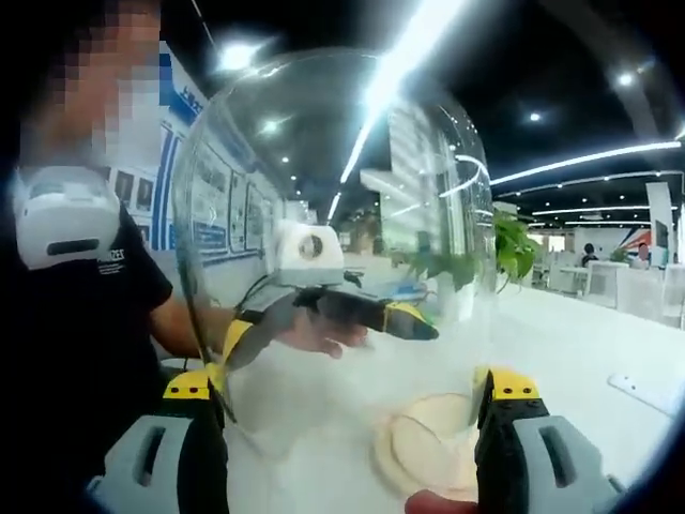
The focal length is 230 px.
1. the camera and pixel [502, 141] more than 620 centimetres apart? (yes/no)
No
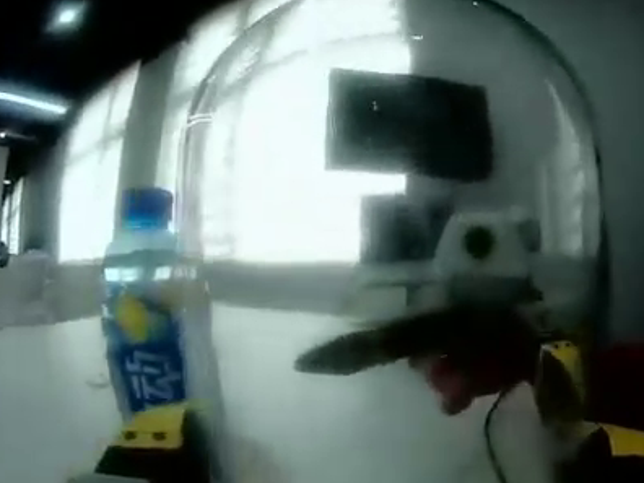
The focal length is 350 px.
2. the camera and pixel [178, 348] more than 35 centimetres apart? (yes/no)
No
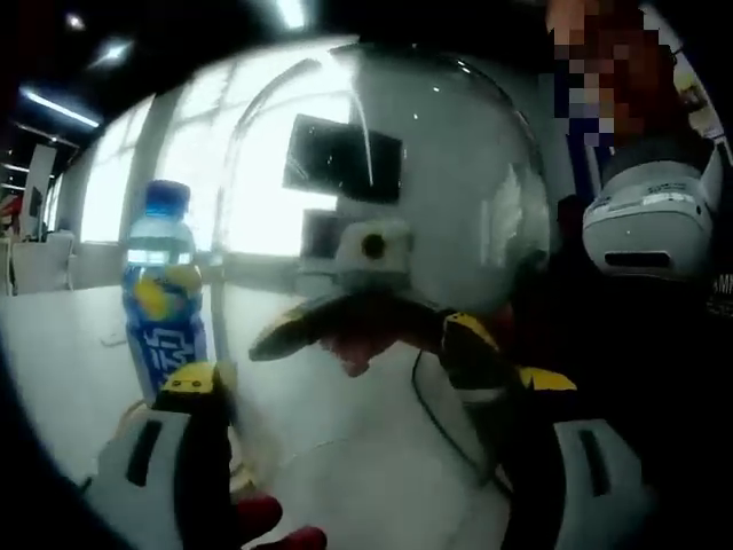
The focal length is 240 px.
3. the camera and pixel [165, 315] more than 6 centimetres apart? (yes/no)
Yes
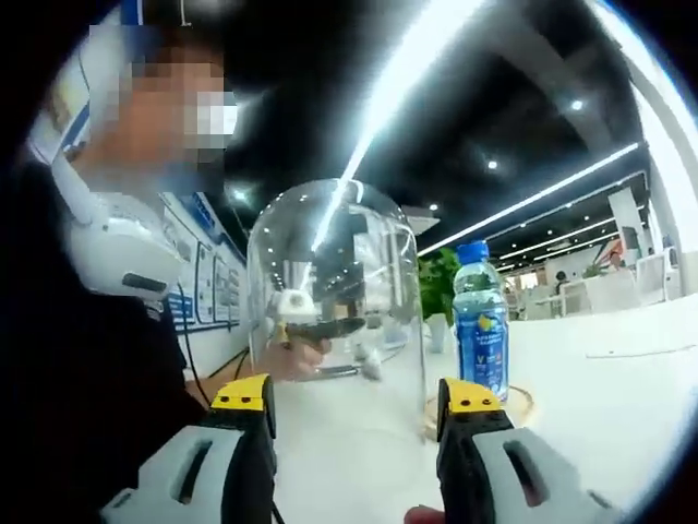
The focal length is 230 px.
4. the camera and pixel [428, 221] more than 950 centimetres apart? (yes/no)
No
